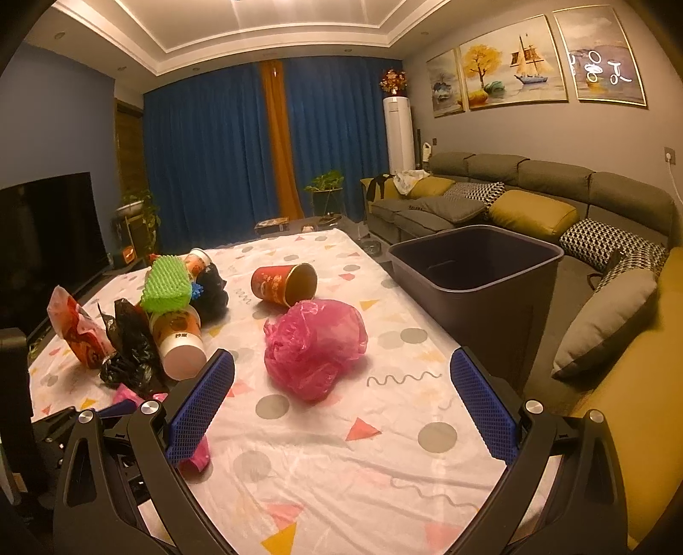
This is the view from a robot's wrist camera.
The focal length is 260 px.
> Depth to the spot at (x=201, y=156), please. [feet]
~9.0 ft.
> Using depth, how far is the spot at (x=201, y=156) from the spot at (x=252, y=234)? [feet]
~4.1 ft.
> What's the range from the camera to the spot at (x=229, y=123)? [feet]
~8.8 ft.
> What's the camera depth reading for the spot at (x=361, y=134)? [feet]
~10.3 ft.
